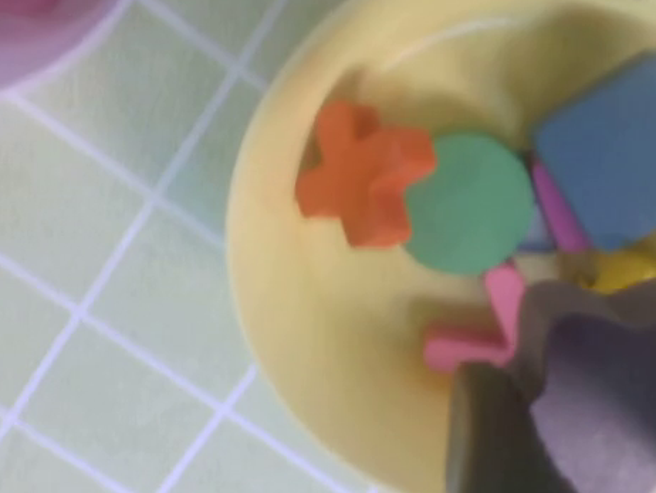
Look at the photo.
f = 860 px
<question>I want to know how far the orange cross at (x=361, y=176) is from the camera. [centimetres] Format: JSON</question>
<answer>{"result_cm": 20.4}</answer>
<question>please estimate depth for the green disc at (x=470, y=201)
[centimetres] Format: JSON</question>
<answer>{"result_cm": 21.2}</answer>
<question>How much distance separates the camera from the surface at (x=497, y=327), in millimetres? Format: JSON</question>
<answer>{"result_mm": 233}</answer>
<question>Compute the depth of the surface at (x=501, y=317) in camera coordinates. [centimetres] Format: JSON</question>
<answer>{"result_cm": 22.2}</answer>
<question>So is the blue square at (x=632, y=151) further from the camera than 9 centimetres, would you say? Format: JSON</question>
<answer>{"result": true}</answer>
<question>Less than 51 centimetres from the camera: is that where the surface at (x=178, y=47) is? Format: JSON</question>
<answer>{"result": true}</answer>
